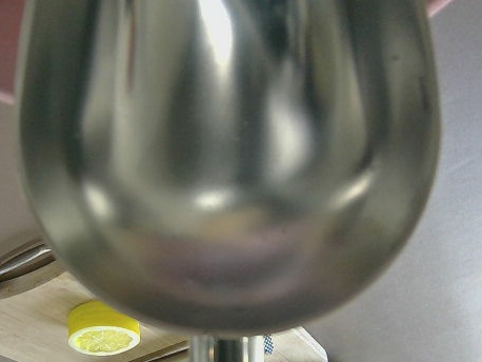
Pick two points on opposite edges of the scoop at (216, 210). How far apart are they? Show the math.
Physical size ≈ 10.2 cm
Opposite edges: (34, 210), (421, 210)
Size in the image = 421 − 34 = 387 px
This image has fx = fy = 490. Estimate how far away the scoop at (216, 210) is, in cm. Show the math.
Depth = focal length × physical size ÷ size in the image = 490 × 10.2 ÷ 387 = 12.9 cm
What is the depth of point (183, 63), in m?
0.12
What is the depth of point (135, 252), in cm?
12.0
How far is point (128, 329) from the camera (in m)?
0.39
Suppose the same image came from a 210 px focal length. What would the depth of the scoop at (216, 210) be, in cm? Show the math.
Depth = focal length × physical size ÷ size in the image = 210 × 10.2 ÷ 387 = 5.5 cm
